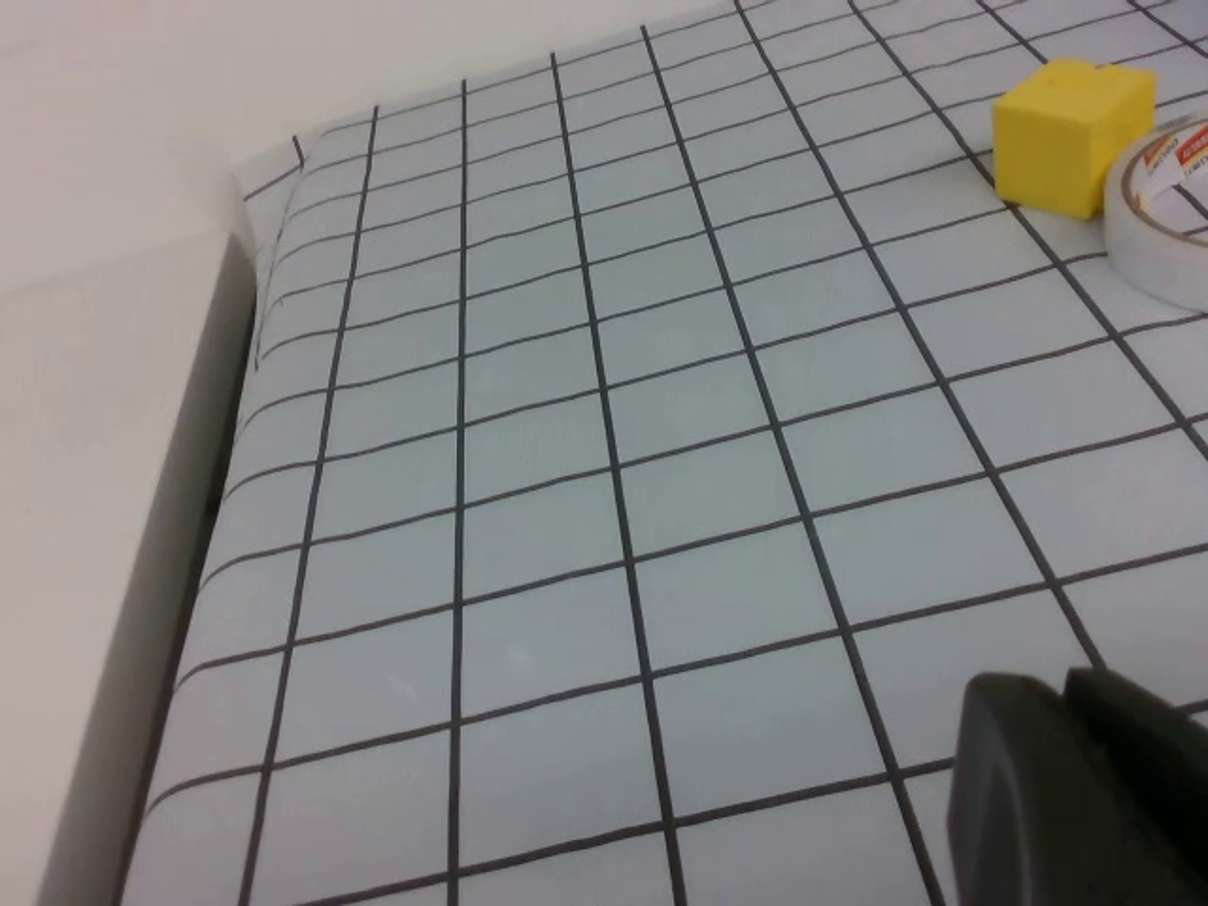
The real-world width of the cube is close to 41 millimeters.
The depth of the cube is 351 millimeters.
